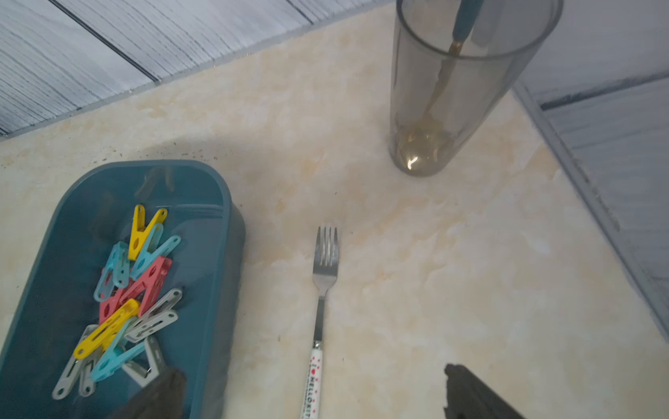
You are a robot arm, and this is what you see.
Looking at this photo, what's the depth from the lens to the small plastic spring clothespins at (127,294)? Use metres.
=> I'd estimate 0.248 metres.
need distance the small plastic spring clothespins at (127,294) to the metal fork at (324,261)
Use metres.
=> Close to 0.196 metres.
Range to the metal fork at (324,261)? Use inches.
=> Roughly 9.8 inches from the viewpoint.
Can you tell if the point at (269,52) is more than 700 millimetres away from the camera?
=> No.
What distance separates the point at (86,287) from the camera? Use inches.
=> Looks like 9.5 inches.
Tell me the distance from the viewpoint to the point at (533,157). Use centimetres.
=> Roughly 26.5 centimetres.
